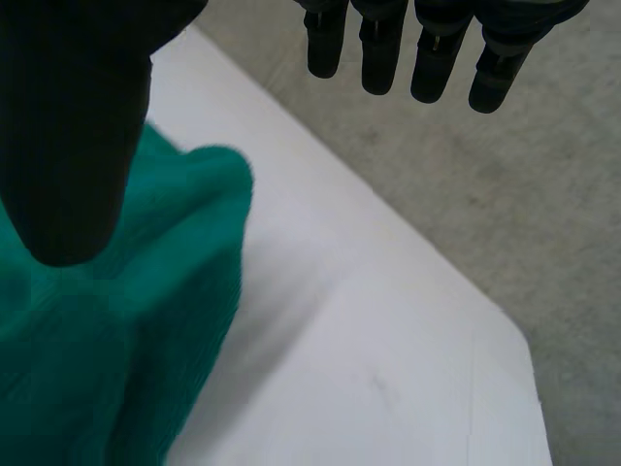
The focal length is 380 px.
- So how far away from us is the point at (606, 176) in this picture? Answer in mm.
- About 555 millimetres
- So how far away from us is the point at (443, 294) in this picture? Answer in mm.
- About 577 millimetres
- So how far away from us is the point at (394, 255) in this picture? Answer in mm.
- About 566 millimetres
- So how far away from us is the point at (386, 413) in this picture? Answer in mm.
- About 335 millimetres
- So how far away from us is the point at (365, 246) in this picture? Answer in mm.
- About 529 millimetres
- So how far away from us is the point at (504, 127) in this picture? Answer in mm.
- About 587 millimetres
